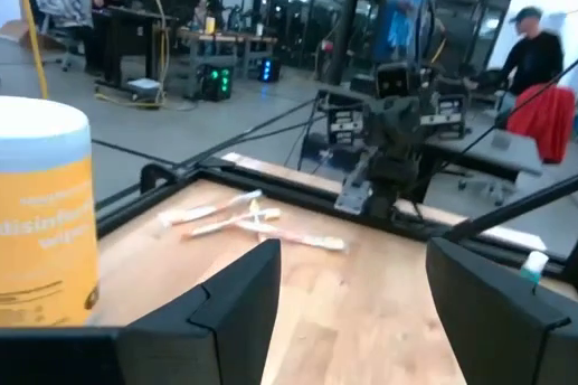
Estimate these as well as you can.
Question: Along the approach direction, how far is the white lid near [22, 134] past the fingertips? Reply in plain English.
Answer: 15.3 cm more.

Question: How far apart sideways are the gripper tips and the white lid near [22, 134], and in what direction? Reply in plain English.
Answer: From here, 21.9 cm to the left.

